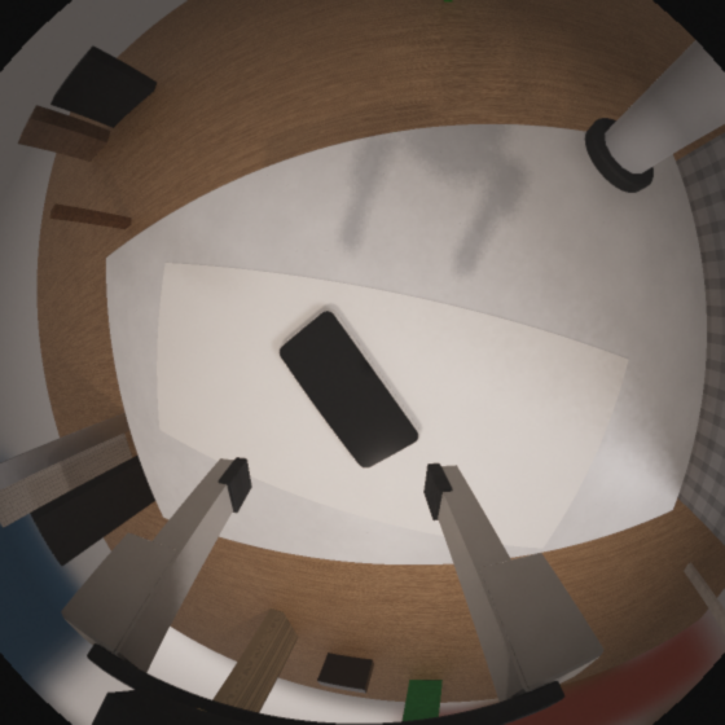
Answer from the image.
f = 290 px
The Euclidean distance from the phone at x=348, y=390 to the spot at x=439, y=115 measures 129 centimetres.
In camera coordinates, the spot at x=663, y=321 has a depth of 19 centimetres.
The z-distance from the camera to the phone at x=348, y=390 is 27 centimetres.
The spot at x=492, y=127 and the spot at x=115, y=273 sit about 57 centimetres from each other.
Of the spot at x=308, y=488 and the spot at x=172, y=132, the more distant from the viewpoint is the spot at x=172, y=132.
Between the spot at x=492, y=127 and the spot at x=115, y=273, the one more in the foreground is the spot at x=492, y=127.
